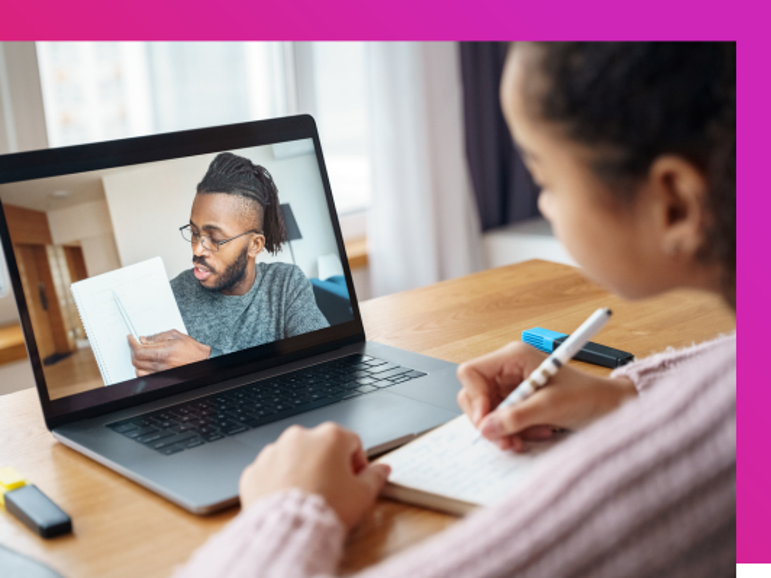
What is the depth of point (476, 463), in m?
0.71
